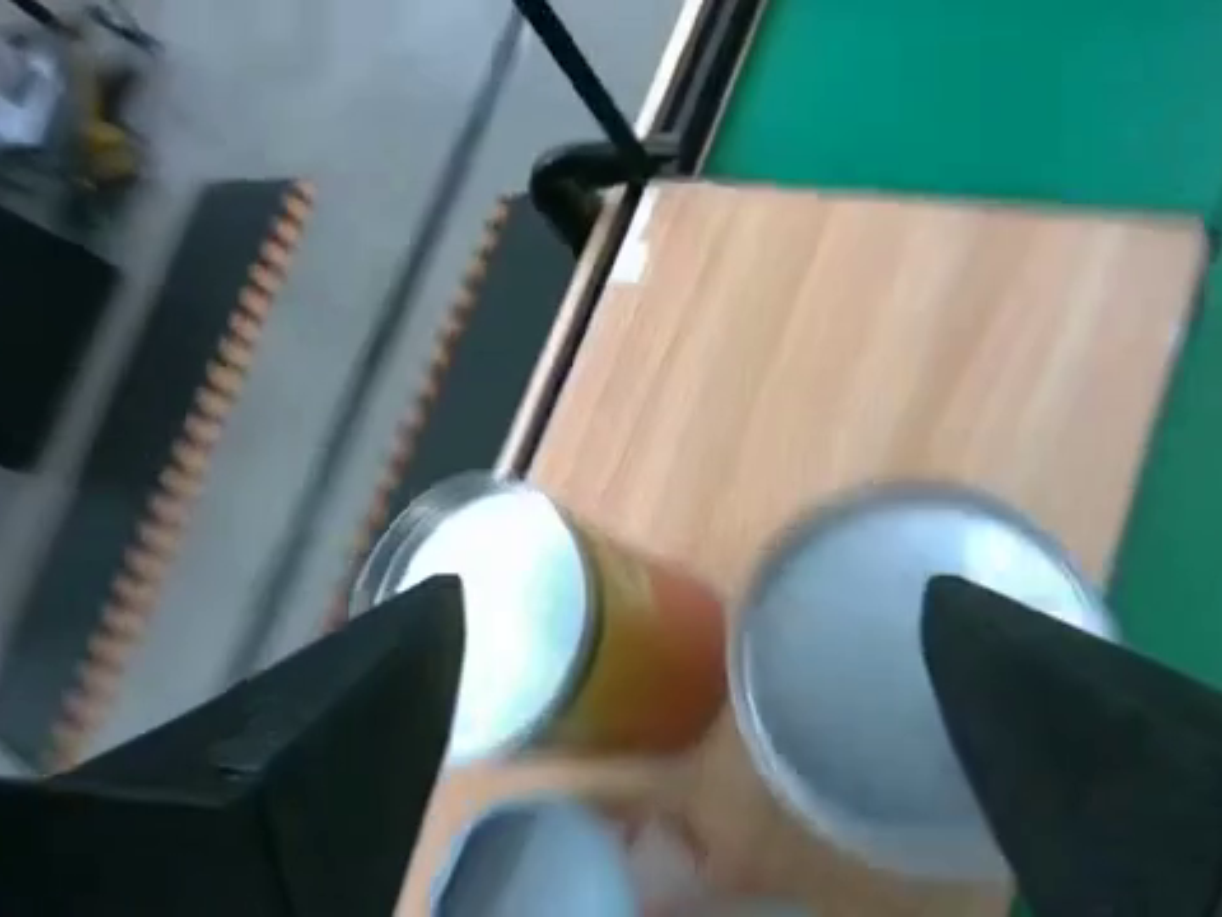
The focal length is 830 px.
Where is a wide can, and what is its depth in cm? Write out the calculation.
Position in the image: (594, 671)
Edges: (472, 759), (599, 533)
Size in pixels = sqrt((599 - 472)^2 + (759 - 533)^2) = 259 px
Physical size: about 5.5 cm
Depth = focal length * physical size / size in pixels = 830 * 5.5 / 259 = 17.6 cm
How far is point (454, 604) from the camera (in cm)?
10.1
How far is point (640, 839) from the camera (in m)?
0.239
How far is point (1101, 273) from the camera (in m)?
0.238
